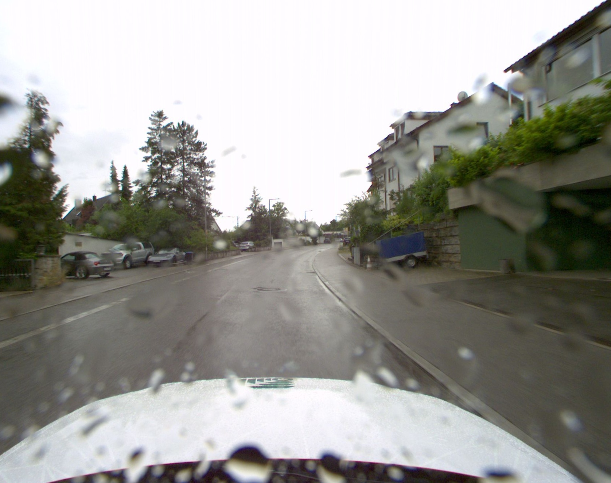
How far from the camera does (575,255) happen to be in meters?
12.4

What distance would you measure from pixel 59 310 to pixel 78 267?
856cm

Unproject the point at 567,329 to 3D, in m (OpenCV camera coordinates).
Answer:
(3.91, 1.32, 5.97)

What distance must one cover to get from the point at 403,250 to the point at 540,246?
6.41 metres

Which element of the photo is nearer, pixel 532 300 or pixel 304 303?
pixel 532 300

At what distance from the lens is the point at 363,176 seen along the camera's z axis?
148 feet

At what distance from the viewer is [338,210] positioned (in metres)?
24.5

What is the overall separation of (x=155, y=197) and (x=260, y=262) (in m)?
12.7

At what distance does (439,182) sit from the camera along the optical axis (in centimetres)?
1910

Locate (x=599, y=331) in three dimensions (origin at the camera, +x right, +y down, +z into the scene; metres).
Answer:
(4.16, 1.28, 5.71)

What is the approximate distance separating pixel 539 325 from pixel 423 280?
657cm

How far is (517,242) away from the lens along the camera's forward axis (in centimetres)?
1292

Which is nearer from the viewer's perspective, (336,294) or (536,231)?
(336,294)

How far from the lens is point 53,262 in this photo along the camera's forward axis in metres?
13.1

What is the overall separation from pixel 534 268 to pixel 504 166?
3390mm

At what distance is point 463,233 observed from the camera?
15782 millimetres

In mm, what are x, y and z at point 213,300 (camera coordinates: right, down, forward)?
(-2633, 1629, 9639)

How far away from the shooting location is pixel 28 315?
7151 mm

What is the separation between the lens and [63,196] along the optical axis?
1618 cm

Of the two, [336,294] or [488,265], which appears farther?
[488,265]

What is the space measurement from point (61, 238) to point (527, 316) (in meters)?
15.5

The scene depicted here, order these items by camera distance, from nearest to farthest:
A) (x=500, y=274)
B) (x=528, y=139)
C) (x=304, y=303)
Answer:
(x=304, y=303)
(x=528, y=139)
(x=500, y=274)

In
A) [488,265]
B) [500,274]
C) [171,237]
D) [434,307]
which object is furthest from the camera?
[171,237]
